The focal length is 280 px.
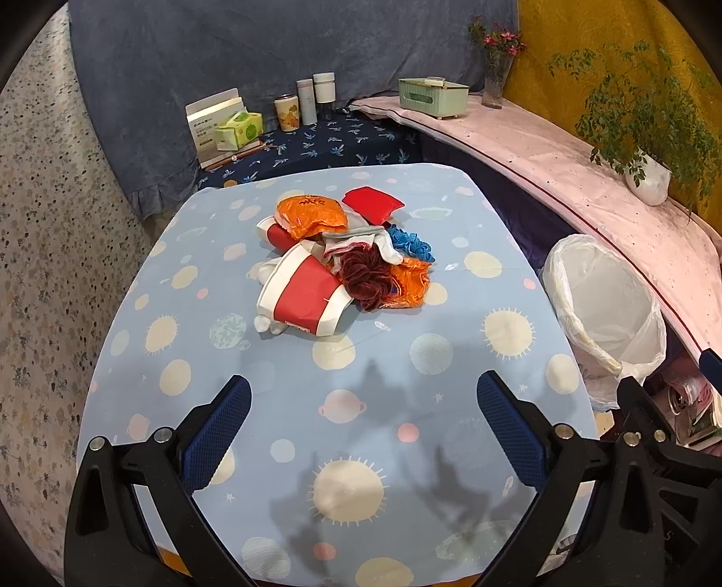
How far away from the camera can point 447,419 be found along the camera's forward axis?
23.2cm

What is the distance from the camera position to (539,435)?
0.206ft

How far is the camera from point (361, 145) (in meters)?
0.757

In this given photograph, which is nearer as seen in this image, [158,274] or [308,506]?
[308,506]

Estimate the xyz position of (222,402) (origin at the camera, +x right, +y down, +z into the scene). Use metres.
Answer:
(-0.049, 0.038, 0.083)

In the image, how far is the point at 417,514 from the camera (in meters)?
0.178

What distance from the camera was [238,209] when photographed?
491 millimetres

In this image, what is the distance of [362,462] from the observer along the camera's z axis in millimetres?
213

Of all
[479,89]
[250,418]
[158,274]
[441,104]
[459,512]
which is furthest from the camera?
[479,89]

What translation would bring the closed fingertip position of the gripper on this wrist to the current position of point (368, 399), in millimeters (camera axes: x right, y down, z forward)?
(7, 66, 121)

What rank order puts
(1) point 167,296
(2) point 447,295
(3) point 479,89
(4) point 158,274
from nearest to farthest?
1. (2) point 447,295
2. (1) point 167,296
3. (4) point 158,274
4. (3) point 479,89

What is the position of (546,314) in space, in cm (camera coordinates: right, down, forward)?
(23.1, 2.7, 29.3)

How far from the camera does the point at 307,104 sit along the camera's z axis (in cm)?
86.5

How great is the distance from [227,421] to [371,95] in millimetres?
1244

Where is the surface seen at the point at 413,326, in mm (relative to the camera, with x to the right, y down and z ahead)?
(56, 36, 300)

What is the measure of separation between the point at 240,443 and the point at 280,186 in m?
0.482

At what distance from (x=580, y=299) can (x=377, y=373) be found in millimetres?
444

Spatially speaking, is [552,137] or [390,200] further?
[552,137]

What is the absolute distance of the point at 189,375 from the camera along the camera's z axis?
0.271 meters

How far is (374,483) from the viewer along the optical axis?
0.200 metres

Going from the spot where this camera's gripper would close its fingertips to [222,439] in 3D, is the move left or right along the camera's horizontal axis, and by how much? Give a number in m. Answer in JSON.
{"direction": "left", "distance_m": 0.048}

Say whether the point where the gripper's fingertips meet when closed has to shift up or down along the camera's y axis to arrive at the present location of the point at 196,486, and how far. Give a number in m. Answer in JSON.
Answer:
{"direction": "down", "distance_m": 0.022}

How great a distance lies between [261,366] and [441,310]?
210mm

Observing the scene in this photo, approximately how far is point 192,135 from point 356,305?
2.938ft

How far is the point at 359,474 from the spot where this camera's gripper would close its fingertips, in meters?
0.145

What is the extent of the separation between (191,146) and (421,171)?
0.805 m
